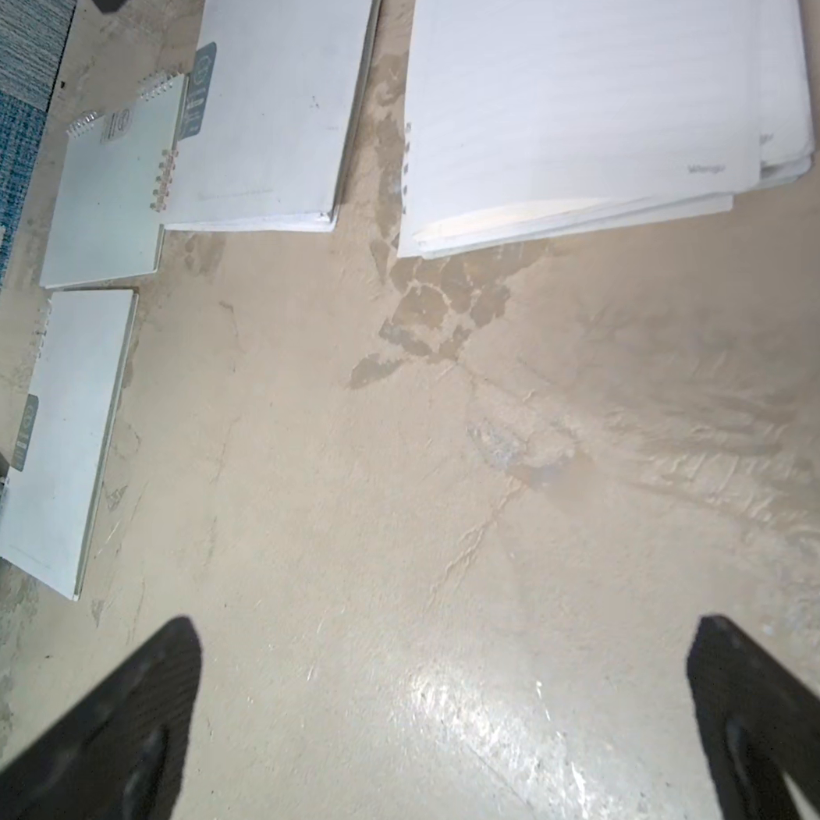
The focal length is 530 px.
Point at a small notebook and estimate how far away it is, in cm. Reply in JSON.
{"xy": [611, 99], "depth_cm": 20.5}
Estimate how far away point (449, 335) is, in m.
0.236
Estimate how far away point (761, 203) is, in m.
0.174
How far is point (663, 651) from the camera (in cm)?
16.9
